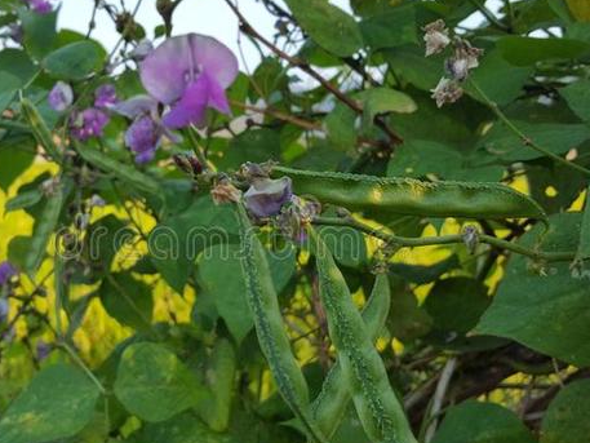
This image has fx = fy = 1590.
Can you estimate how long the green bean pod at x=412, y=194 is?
8.6cm
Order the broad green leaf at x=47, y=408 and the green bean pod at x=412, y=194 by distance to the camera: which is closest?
The green bean pod
